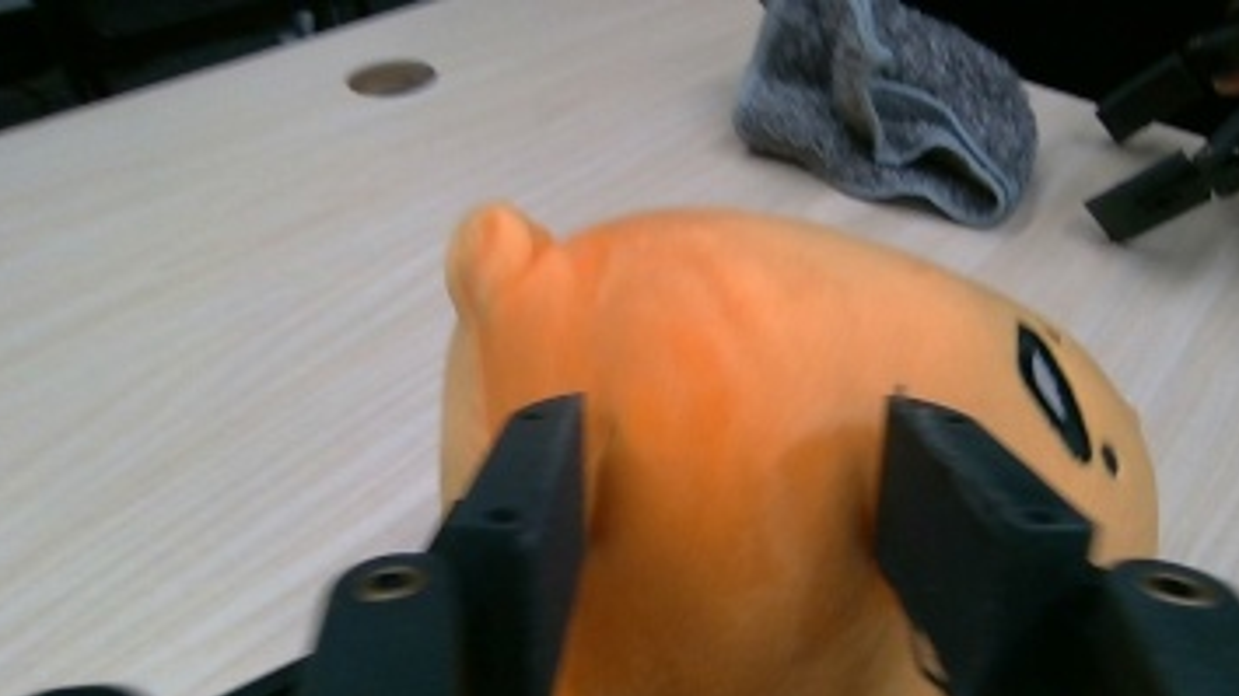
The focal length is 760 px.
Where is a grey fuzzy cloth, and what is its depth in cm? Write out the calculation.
Pixel: (883, 99)
Opposite edges: (753, 61), (1034, 147)
Size in the image = sqrt((1034 - 753)**2 + (147 - 61)**2) = 294 px
True size ~ 13.7 cm
Depth = focal length * true size / size in the image = 760 * 13.7 / 294 = 35.4 cm
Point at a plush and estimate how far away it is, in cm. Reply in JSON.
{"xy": [736, 327], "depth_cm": 12.1}
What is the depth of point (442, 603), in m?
0.065
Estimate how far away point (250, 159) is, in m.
0.368
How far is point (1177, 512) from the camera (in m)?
0.231
